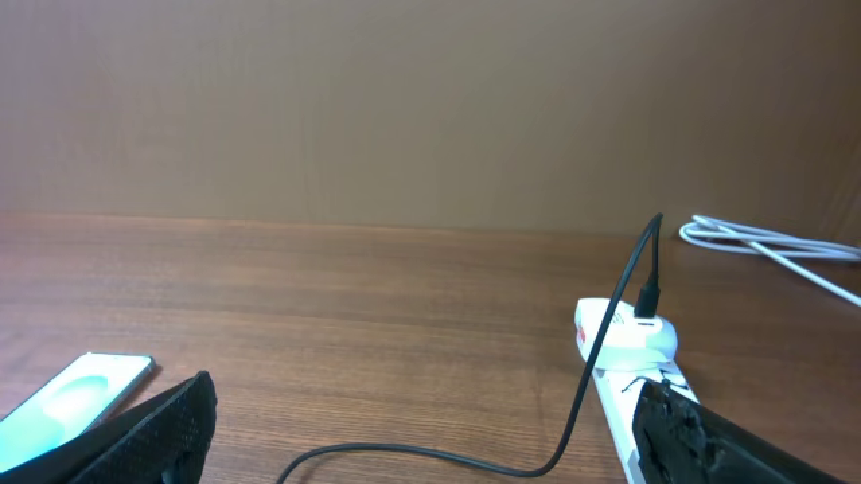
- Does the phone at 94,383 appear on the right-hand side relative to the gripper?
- No.
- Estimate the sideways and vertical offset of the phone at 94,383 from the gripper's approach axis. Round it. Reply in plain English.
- To line the gripper up with the phone at 94,383 in its own frame, it should move 26 centimetres to the left and 17 centimetres down.
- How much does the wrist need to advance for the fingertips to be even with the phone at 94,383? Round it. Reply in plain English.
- The forward offset of the phone at 94,383 from the gripper's fingertips along the gripper's pointing direction is 19 centimetres.
